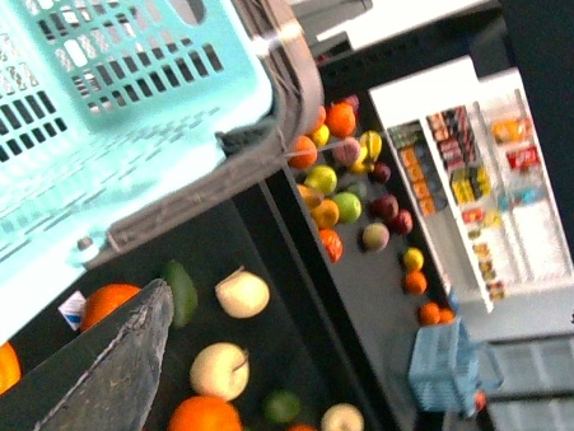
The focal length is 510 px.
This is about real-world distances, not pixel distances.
Operator: What's the distance between the spot at pixel (x=341, y=182) and the spot at pixel (x=533, y=61)?
Robot: Around 108.2 cm.
Operator: If I'm looking through this camera, how far away is the spot at pixel (x=406, y=68)?
Robot: Around 76.4 cm.
Operator: What's the distance to the spot at pixel (x=273, y=47) from the camera position?
Robot: Around 22.6 cm.
Operator: dist the spot at pixel (x=166, y=120) to the spot at pixel (x=406, y=68)?
Robot: Around 45.8 cm.
